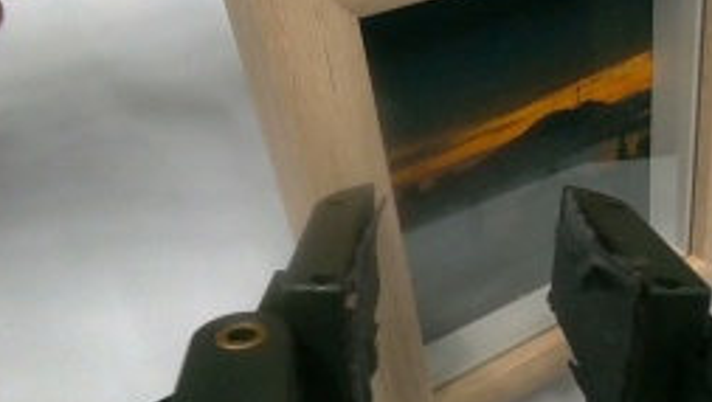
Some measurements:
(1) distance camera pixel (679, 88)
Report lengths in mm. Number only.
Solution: 151
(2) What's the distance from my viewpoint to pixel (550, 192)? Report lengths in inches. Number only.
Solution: 5.7
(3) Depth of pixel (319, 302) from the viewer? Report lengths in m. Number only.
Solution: 0.071
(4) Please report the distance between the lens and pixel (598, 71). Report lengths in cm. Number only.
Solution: 14.4
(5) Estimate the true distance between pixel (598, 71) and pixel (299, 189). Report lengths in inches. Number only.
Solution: 3.4
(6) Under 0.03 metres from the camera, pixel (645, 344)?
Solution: No.
